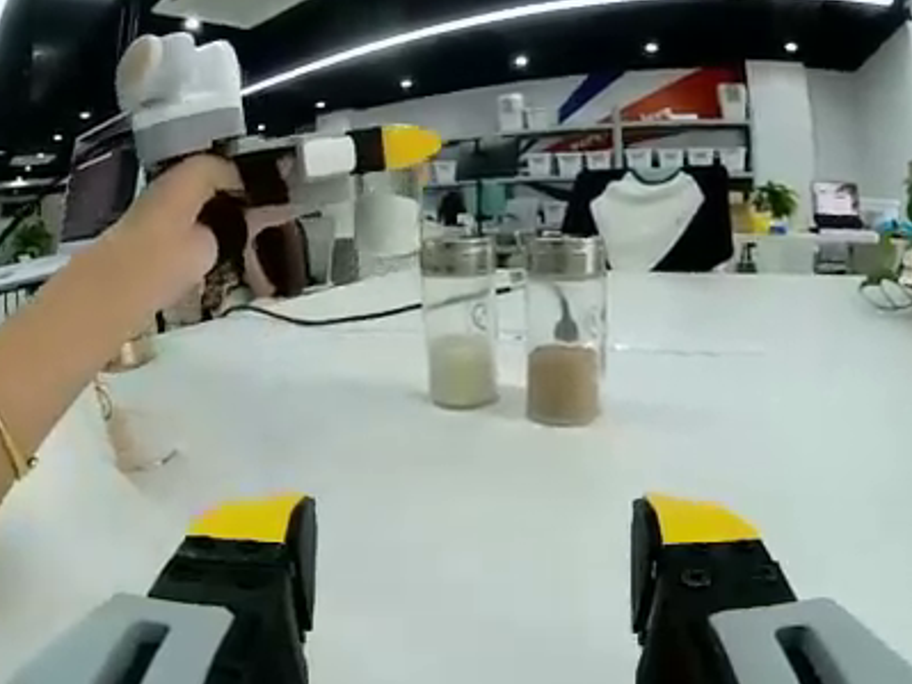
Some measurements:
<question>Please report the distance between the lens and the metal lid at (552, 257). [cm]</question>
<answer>The depth is 29.7 centimeters.</answer>
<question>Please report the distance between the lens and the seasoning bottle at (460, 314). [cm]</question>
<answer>The depth is 33.6 centimeters.</answer>
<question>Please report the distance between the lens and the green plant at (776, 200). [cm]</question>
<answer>The depth is 263.4 centimeters.</answer>
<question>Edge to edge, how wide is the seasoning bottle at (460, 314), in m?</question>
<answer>I'd put it at 0.051 meters.</answer>
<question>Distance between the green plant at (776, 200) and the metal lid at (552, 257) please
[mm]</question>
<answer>I get 3059 millimeters.</answer>
